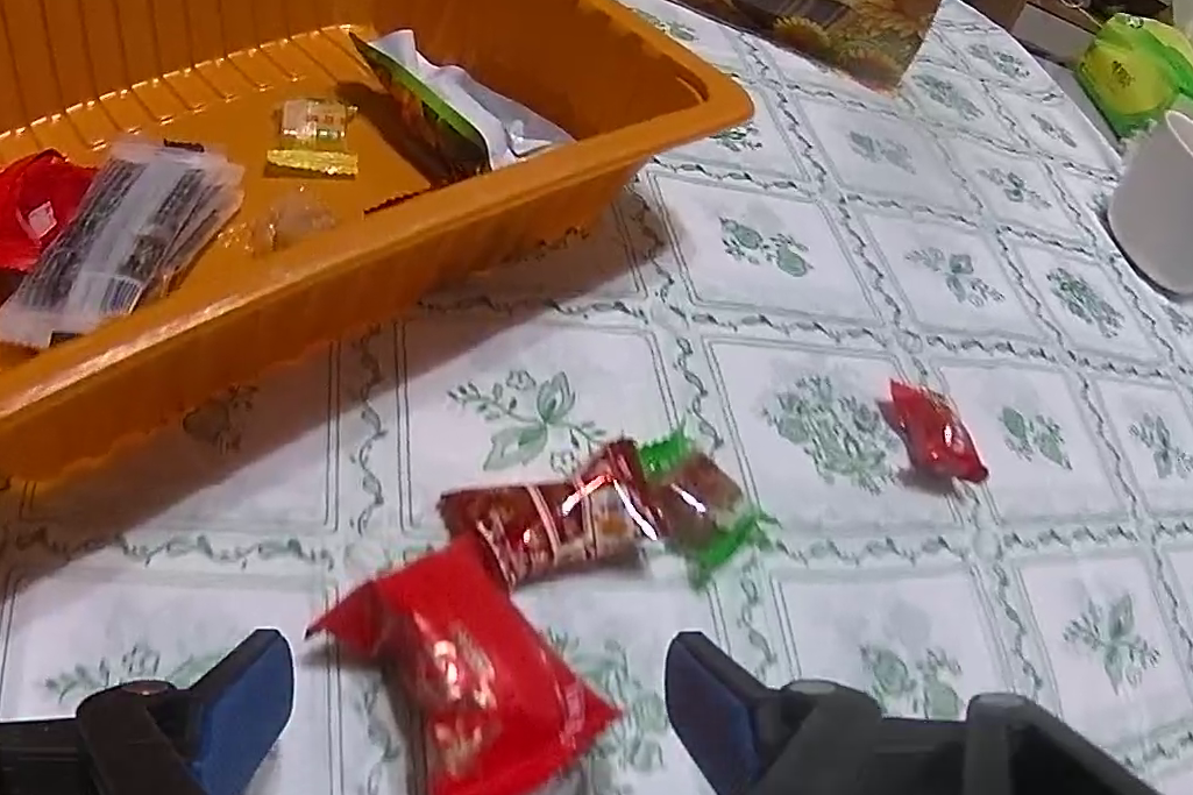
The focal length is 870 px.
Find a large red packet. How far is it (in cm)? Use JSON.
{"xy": [489, 689], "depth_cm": 16.8}
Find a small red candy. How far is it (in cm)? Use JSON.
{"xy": [930, 431], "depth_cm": 25.8}
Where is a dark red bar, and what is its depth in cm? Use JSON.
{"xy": [552, 519], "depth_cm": 21.2}
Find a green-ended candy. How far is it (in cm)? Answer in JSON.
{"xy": [703, 513], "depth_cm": 22.3}
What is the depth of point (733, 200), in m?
0.33
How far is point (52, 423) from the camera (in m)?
0.18
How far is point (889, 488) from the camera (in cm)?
25.9
